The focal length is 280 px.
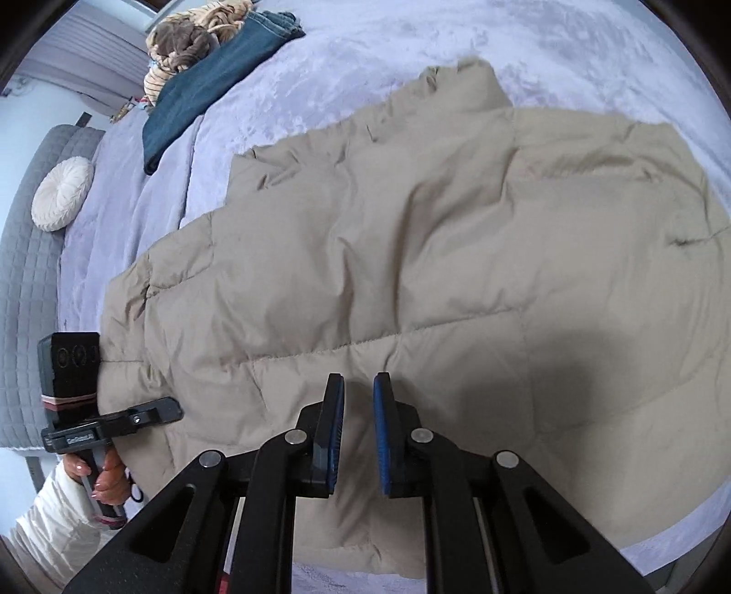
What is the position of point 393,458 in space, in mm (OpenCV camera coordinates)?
(10, 40, 69)

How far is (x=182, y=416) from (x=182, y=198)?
349 mm

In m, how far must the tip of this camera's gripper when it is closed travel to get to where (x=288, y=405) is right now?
0.041

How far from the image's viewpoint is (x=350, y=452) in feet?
0.384

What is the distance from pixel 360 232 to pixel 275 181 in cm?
9.9

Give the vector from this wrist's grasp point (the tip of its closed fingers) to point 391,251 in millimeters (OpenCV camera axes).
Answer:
(15, -65, 1)

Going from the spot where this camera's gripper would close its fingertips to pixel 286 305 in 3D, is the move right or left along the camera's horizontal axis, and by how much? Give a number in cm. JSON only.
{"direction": "left", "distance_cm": 3.8}

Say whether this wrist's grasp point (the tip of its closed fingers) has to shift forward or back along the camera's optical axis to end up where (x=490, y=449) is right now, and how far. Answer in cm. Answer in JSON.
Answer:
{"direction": "back", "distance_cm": 3.3}

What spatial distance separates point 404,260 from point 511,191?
65 mm

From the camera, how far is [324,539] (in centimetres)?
12.1

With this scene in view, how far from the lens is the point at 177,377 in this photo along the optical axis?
0.172 metres

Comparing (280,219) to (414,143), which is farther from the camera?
(280,219)

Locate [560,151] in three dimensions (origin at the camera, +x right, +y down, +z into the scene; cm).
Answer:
(10.7, -8.4, 10.0)

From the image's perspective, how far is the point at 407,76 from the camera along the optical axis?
0.217 m

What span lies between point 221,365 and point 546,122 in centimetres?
24.5

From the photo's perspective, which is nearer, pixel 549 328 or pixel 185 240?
pixel 549 328

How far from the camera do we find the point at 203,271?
0.182 m

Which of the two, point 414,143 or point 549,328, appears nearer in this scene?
point 549,328

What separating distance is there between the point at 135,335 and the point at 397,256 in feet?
0.763

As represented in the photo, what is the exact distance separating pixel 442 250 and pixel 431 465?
0.092m

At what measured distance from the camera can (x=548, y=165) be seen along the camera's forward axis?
10.5 centimetres

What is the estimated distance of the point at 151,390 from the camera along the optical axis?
0.169m

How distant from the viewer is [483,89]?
12.0 cm

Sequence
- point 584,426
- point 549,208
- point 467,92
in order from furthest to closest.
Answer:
point 467,92 → point 549,208 → point 584,426

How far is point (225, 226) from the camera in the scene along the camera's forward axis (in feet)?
0.611

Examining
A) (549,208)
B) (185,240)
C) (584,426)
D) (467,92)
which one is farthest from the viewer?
(185,240)

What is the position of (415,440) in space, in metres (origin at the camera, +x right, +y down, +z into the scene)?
(0.017, 0.037, 0.074)
